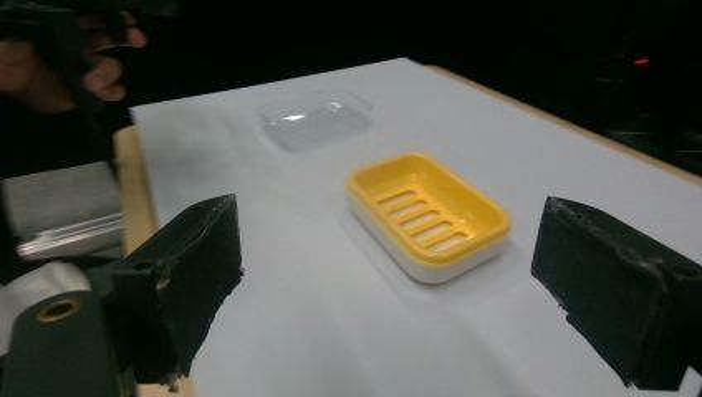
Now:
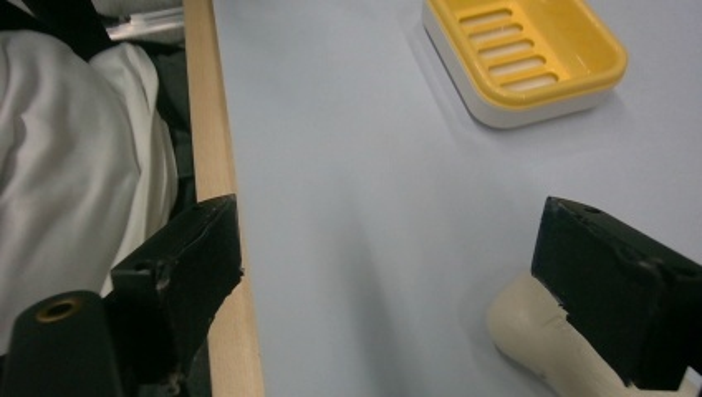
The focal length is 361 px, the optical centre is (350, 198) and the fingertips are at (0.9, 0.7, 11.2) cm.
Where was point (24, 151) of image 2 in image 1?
out of view
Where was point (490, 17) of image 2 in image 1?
[400, 197]
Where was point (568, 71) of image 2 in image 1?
[472, 229]
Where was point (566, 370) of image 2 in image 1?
out of view
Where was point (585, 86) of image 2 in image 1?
[489, 238]
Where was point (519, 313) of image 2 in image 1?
out of view
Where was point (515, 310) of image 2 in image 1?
out of view
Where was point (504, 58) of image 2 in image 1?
[421, 226]
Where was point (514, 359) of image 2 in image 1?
out of view
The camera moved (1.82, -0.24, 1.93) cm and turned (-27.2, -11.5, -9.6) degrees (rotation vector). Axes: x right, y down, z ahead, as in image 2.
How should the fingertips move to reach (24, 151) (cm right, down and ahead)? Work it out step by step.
In image 1: out of view, so can't triangulate
Estimated depth ≈ 24.4 cm
Right of the camera ≈ -22.3 cm
Down from the camera ≈ -3.2 cm
From the fingertips = (right, down, depth) − fingertips = (-22.3, -3.2, 24.4) − (0.9, 0.7, 11.2) = (-23.2, -3.9, 13.2) cm
Between the fingers? no
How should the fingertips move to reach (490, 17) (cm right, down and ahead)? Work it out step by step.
In image 1: (400, 197)
Lens distortion: small, but there's too little parallax to triangulate reliably
Estimated depth ≈ 27.2 cm
Right of the camera ≈ 10.7 cm
Down from the camera ≈ -13.8 cm
From the fingertips = (right, down, depth) − fingertips = (10.7, -13.8, 27.2) − (0.9, 0.7, 11.2) = (9.8, -14.5, 16.0) cm
Between the fingers? no
